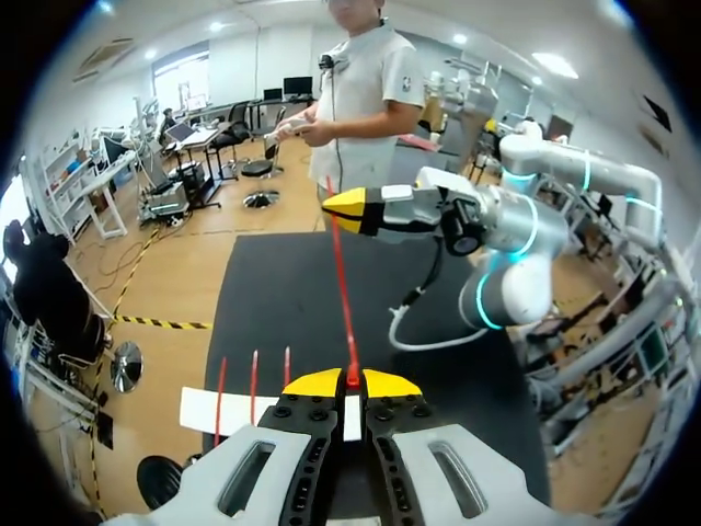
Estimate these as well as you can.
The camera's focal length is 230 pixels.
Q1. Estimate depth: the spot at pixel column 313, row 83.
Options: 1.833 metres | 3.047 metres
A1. 3.047 metres

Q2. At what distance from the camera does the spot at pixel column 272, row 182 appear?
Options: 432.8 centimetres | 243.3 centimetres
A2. 243.3 centimetres

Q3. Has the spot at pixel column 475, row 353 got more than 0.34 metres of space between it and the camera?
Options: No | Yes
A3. Yes

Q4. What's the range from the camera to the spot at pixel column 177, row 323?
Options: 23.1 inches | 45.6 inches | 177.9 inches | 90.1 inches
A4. 45.6 inches

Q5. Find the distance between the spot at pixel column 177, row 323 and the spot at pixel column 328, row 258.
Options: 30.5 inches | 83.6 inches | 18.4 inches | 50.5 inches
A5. 50.5 inches

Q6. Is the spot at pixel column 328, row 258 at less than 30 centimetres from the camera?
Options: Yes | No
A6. No

